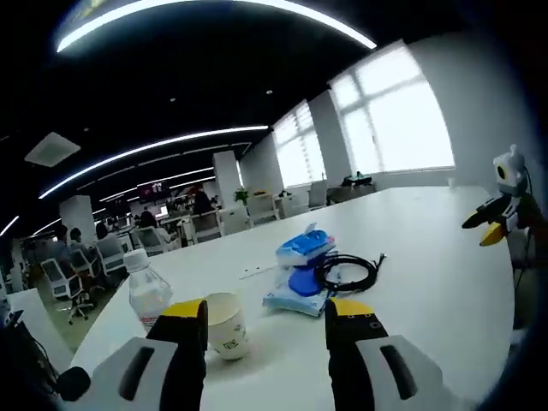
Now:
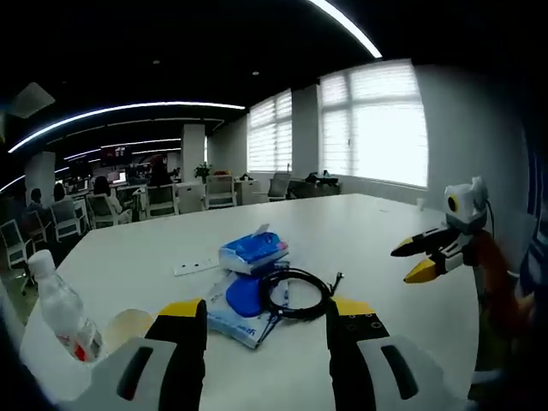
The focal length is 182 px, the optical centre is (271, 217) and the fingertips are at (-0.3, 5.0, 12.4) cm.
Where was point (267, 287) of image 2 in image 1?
[322, 272]
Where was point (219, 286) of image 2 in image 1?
[281, 278]
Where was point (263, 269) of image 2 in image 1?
[316, 259]
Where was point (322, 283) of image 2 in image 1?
[368, 263]
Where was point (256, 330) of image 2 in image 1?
[317, 303]
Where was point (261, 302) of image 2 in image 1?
[319, 283]
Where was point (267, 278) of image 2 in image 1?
[320, 266]
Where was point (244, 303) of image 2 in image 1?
[304, 286]
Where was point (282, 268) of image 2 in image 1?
[332, 256]
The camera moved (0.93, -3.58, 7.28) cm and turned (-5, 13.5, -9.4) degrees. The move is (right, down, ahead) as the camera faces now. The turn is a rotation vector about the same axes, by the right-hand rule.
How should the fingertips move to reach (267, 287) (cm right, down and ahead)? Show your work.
In image 1: (322, 272)
Lens distortion: small
Without the rotation = (322, 272) rotated by (5, -13.5, 9.4) degrees = (270, 257)
Disparity in y = 257 - 287 = -30 px
Pixels from centre = 257 - 217 = 40 px
Depth = (focal length * move down - pixels from centre * move ahead) / disparity = (182 * (-3.58) - 40 * 7.28) / (-30) = (-651.56 - 291.2) / (-30) = -942.76 / (-30) = 31.4 cm
Right of the camera ≈ -0.7 cm
Down from the camera ≈ 12.8 cm
Offset = (right, down, depth) - fingertips = (-0.7, 12.8, 31.4) - (-0.3, 5.0, 12.4) = (-0.4, 7.8, 19.0) cm
Is that point where the fingertips would close? no
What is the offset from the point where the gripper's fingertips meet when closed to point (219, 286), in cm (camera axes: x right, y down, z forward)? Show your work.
In image 1: (281, 278)
Lens distortion: too large to triangulate
Depth ≈ 31.3 cm
Right of the camera ≈ -9.7 cm
Down from the camera ≈ 12.9 cm
Offset = (right, down, depth) - fingertips = (-9.7, 12.9, 31.3) - (-0.3, 5.0, 12.4) = (-9.4, 7.9, 18.9) cm
Is that point where the fingertips would close? no
